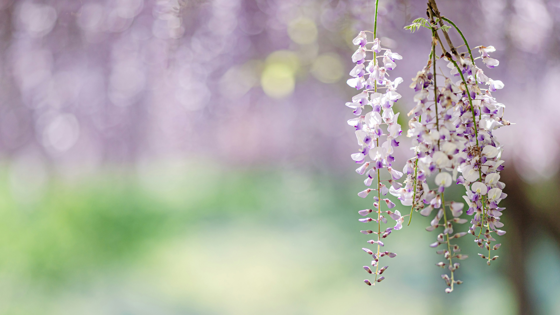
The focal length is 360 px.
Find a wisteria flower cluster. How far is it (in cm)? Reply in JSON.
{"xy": [375, 139], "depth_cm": 40.8}
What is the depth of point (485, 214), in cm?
40.6
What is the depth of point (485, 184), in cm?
39.5
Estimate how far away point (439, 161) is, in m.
0.340
